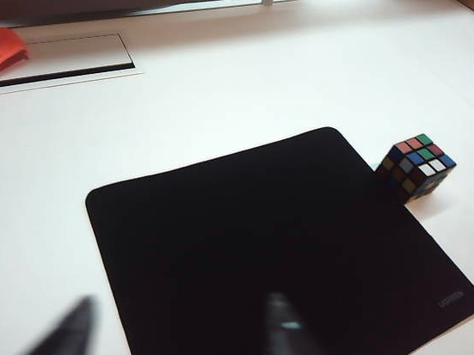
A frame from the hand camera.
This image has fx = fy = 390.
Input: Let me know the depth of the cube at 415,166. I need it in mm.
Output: 471
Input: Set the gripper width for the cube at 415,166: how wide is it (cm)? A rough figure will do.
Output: 8
